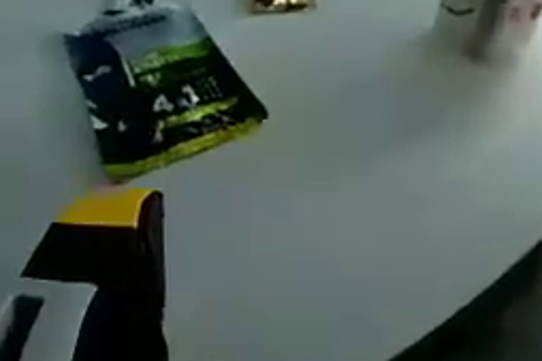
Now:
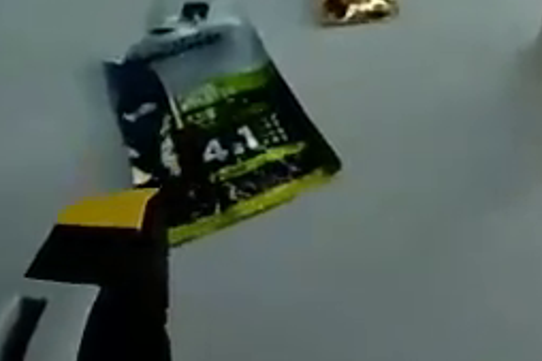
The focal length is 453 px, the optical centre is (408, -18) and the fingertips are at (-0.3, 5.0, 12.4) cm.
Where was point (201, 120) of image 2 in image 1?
[150, 80]
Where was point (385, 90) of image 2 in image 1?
[304, 63]
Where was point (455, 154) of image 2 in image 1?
[364, 112]
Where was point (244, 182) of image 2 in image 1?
[187, 128]
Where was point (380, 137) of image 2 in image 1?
[301, 97]
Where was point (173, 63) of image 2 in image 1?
[125, 36]
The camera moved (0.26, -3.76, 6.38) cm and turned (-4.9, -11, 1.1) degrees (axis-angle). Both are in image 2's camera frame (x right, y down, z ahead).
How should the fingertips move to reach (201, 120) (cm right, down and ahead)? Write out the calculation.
Match in image 1: (150, 80)
Lens distortion: large, but it has little effect on this depth
Without the rotation = (150, 80) rotated by (4.9, 11, -1.1) degrees = (259, 37)
Shift in y = 37 - 120 = -83 px
Pixels from centre = 37 - (-18) = 55 px
Depth = (focal length × move down - pixels from centre × move ahead) / shift = (453 × (-3.76) - 55 × 6.38) / (-83) = (-1703.28 - 350.9) / (-83) = -2054.18 / (-83) = 24.7 cm
Right of the camera ≈ -12.7 cm
Down from the camera ≈ 8.4 cm
From the fingertips = (right, down, depth) - fingertips = (-12.7, 8.4, 24.7) - (-0.3, 5.0, 12.4) = (-12.4, 3.4, 12.3) cm
Between the fingers? no
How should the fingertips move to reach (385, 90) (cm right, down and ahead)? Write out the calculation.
Match in image 1: (304, 63)
Lens distortion: small
Without the rotation = (304, 63) rotated by (4.9, 11, -1.1) degrees = (395, 23)
Shift in y = 23 - 90 = -67 px
Pixels from centre = 23 - (-18) = 41 px
Depth = (focal length × move down - pixels from centre × move ahead) / shift = (453 × (-3.76) - 41 × 6.38) / (-67) = (-1703.28 - 261.58) / (-67) = -1964.86 / (-67) = 29.3 cm
Right of the camera ≈ -1.6 cm
Down from the camera ≈ 7.1 cm
From the fingertips = (right, down, depth) - fingertips = (-1.6, 7.1, 29.3) - (-0.3, 5.0, 12.4) = (-1.3, 2.1, 16.9) cm
Between the fingers? no
